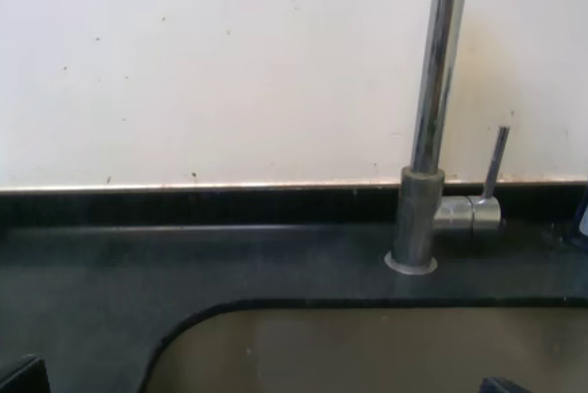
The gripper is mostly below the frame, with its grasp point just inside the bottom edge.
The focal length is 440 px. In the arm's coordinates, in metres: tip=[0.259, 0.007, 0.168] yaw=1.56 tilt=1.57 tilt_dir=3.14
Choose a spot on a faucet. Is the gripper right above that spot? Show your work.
Faucet: at (427, 212)
Spot straight below the gripper: below the picture
Error right in the picture ≈ 0.128 m
Error up in the picture ≈ 0.269 m
Picture right, in the arm's axes = (cos(yaw), sin(yaw)) = (cos(1.56), sin(1.56)) = (0.011, 1.000)
Picture up, in the arm's axes = (-sin(yaw), cos(yaw)) = (-1.000, 0.011)
Move = error right · picture right + error up · picture up = 0.128 · (0.011, 1.000) + 0.269 · (-1.000, 0.011) = (-0.268, 0.131) m
Goal = tip + move = (0.259, 0.007) + (-0.268, 0.131) = (-0.009, 0.138) m
Length of the move = √((-0.268)² + 0.131²) = 0.298 m
Lined up (within 0.02 m)? 0.298 ≥ 0.02, so no
